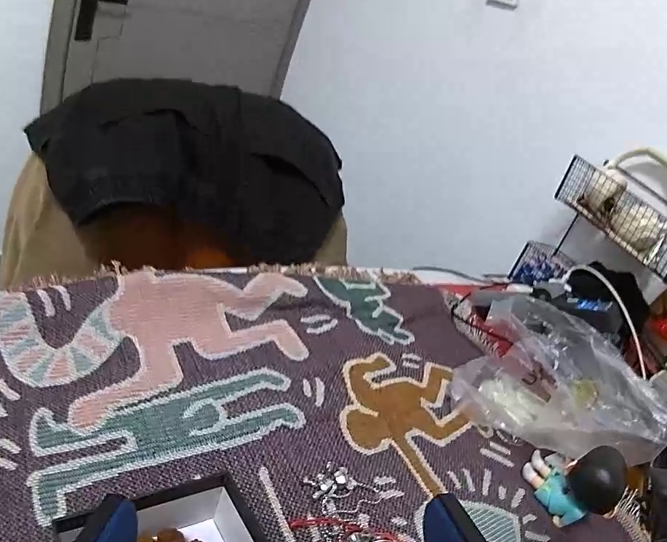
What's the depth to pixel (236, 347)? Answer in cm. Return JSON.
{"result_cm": 40}

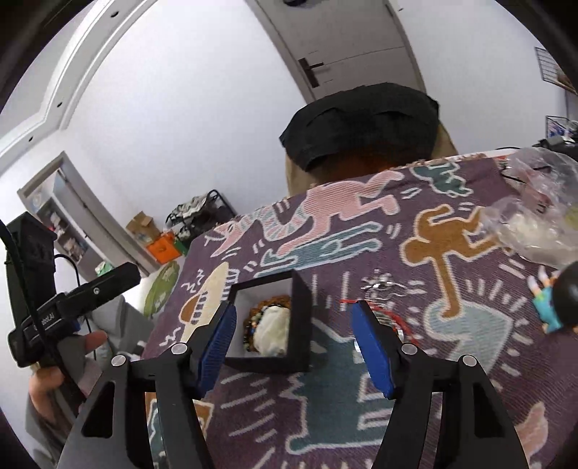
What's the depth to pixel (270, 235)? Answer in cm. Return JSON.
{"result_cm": 47}

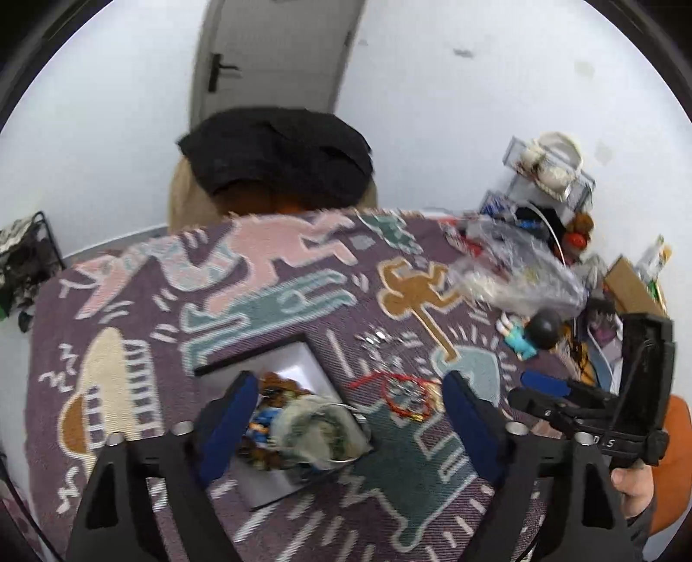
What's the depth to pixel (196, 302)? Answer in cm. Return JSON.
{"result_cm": 28}

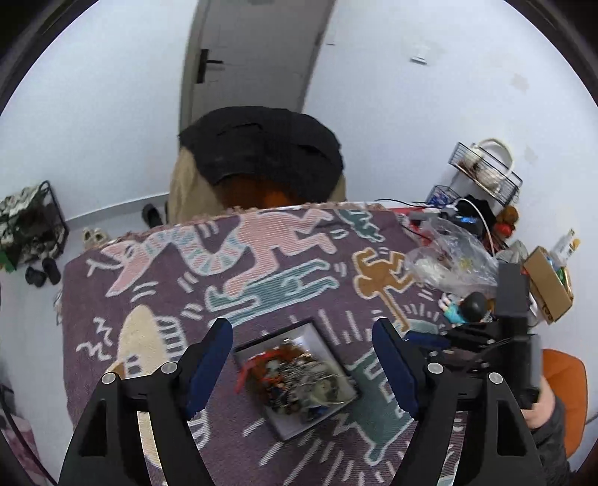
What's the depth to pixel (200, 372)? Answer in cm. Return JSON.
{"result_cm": 8}

